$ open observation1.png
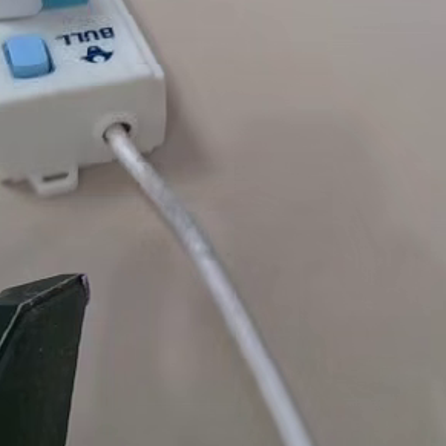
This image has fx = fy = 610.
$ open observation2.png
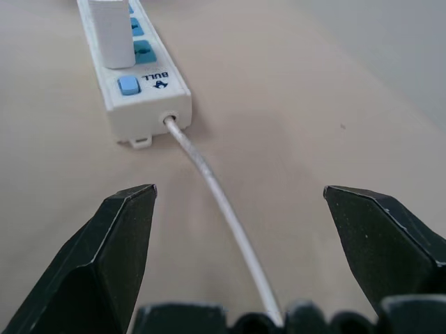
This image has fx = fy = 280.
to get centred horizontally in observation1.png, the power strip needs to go right.
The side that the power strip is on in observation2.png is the left.
